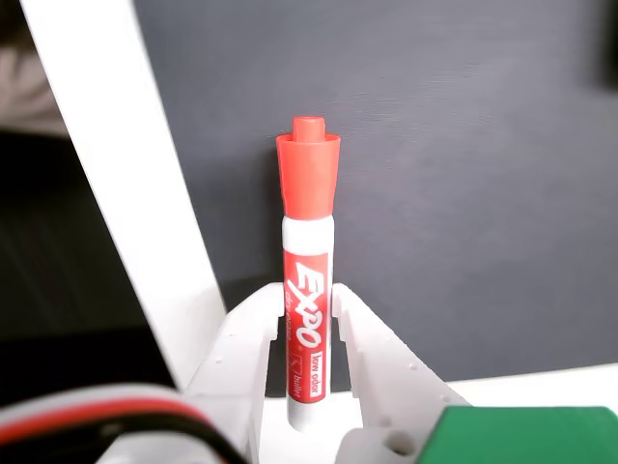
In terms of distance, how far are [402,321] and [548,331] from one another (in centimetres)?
7.4

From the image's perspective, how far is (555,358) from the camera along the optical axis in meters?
0.123

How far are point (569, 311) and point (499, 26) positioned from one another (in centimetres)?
12.8

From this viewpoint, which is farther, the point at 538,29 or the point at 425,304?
the point at 425,304

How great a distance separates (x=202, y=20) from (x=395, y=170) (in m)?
0.080

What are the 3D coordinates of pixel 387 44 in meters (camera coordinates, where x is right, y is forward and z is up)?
(0.027, 0.075, 0.059)

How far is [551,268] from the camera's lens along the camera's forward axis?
0.103 m

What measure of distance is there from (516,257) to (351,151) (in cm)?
8.5

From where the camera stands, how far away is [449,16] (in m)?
0.072

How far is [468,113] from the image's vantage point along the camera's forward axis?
0.266 feet

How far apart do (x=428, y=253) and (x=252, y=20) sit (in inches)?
4.15

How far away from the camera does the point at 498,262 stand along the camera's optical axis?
0.102 metres

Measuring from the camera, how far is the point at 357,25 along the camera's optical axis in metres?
0.073

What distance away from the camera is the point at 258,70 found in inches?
3.07

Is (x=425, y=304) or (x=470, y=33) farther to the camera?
(x=425, y=304)

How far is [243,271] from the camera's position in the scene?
0.352ft

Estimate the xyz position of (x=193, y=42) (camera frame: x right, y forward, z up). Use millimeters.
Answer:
(-35, 75, 61)

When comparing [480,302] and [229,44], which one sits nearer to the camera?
[229,44]

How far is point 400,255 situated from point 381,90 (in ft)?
0.208

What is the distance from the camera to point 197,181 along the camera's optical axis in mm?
92

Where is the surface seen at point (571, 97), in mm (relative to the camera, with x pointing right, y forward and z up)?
(92, 78, 46)
